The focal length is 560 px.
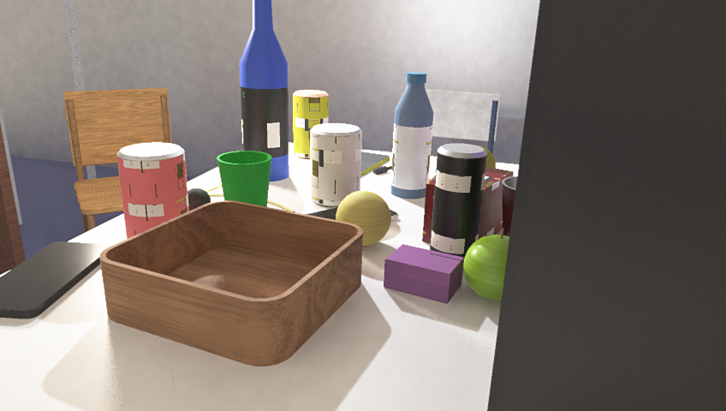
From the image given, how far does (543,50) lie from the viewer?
29.9 centimetres

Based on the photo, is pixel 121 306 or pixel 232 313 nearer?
pixel 232 313

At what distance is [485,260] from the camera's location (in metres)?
0.533

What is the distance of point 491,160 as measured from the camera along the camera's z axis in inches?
35.31

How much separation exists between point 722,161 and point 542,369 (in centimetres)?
15.8

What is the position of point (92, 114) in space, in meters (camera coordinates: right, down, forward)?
(-1.166, -0.394, 2.408)

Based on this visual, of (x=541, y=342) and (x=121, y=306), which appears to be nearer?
(x=541, y=342)

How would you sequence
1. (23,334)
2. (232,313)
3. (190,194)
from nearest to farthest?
(232,313), (23,334), (190,194)

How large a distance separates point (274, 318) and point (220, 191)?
0.464 m

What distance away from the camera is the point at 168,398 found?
15.95 inches

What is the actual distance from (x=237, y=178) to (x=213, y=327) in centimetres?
26.8

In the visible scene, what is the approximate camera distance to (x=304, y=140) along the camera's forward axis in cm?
104.3

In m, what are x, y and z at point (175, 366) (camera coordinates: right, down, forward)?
(-0.148, 0.128, 0.441)

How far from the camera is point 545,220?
32.1 cm

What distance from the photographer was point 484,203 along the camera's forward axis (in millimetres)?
663

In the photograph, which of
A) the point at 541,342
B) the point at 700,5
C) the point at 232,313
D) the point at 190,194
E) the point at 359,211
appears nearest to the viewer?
the point at 700,5

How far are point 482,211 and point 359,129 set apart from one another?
22.9cm

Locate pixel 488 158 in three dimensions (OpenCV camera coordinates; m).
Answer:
(0.201, -0.075, 0.893)

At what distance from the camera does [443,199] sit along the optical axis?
0.600 meters

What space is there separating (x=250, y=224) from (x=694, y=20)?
0.483 meters

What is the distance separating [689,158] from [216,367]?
1.172 feet

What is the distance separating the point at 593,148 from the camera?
29.9 centimetres
